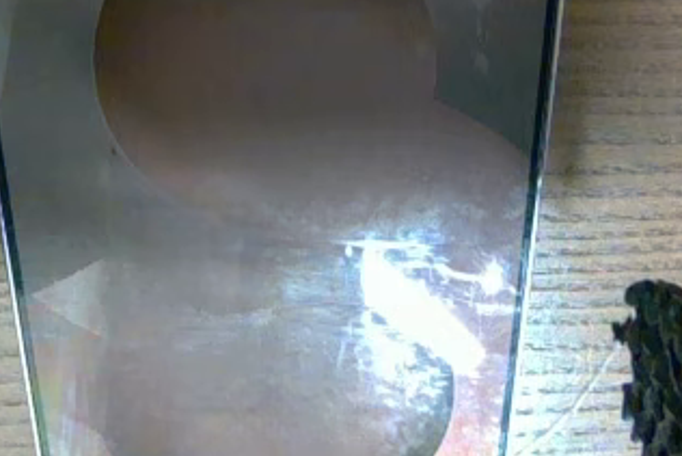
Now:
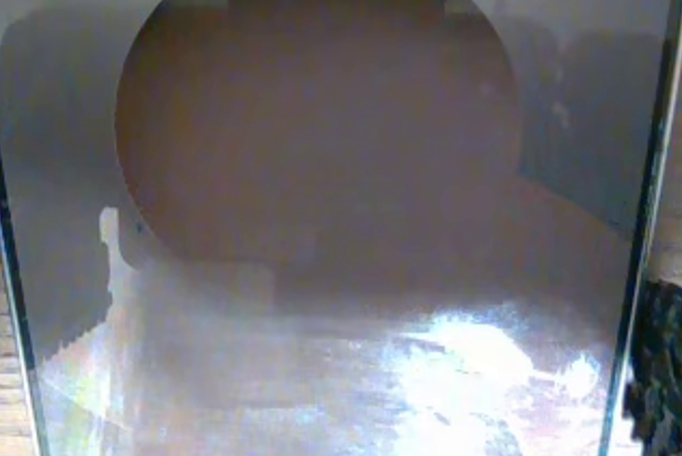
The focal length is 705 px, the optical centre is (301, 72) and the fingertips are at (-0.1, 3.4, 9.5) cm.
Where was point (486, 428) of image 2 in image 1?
[416, 326]
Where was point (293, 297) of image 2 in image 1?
[249, 212]
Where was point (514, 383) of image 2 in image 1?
[438, 284]
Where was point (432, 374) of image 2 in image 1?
[368, 278]
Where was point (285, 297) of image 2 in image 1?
[242, 212]
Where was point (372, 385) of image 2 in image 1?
[317, 289]
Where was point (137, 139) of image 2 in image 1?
[116, 77]
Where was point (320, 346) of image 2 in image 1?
[272, 255]
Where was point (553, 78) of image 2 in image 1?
[463, 26]
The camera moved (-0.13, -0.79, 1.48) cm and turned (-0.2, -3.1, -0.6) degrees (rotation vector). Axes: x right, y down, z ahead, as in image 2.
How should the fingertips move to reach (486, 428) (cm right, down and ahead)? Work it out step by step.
Match in image 1: (416, 326)
Lens distortion: small
Corrected for the turn = (416, 326) rotated by (0.2, 3.1, 0.6) degrees = (453, 327)
Parallax in y = 327 − 428 = -101 px
Pixels from centre = 327 − 72 = 255 px
Depth = (focal length × move down − pixels from centre × move ahead) ÷ parallax = (705 × (-0.79) − 255 × 1.48) ÷ (-101) = (-556.95 − 377.4) ÷ (-101) = -934.35 ÷ (-101) = 9.3 cm
Right of the camera = (x − centre x) × depth ÷ focal length = (486 − 301) × 9.3 ÷ 705 = 2.4 cm
Down from the camera = (y − centre y) × depth ÷ focal length = (428 − 72) × 9.3 ÷ 705 = 4.7 cm
From the fingertips = (right, down, depth) − fingertips = (2.4, 4.7, 9.3) − (-0.1, 3.4, 9.5) = (2.5, 1.3, -0.2) cm
Between the fingers? maybe
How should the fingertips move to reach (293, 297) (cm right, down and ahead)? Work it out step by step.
Match in image 1: (249, 212)
Lens distortion: small
Corrected for the turn = (249, 212) rotated by (0.2, 3.1, 0.6) degrees = (286, 209)
Parallax in y = 209 − 297 = -88 px
Pixels from centre = 209 − 72 = 137 px
Depth = (focal length × move down − pixels from centre × move ahead) ÷ parallax = (705 × (-0.79) − 137 × 1.48) ÷ (-88) = (-556.95 − 202.76) ÷ (-88) = -759.71 ÷ (-88) = 8.6 cm
Right of the camera = (x − centre x) × depth ÷ focal length = (293 − 301) × 8.6 ÷ 705 = -0.1 cm
Down from the camera = (y − centre y) × depth ÷ focal length = (297 − 72) × 8.6 ÷ 705 = 2.7 cm
From the fingertips = (right, down, depth) − fingertips = (-0.1, 2.7, 8.6) − (-0.1, 3.4, 9.5) = (0.0, -0.7, -0.9) cm
Between the fingers? yes
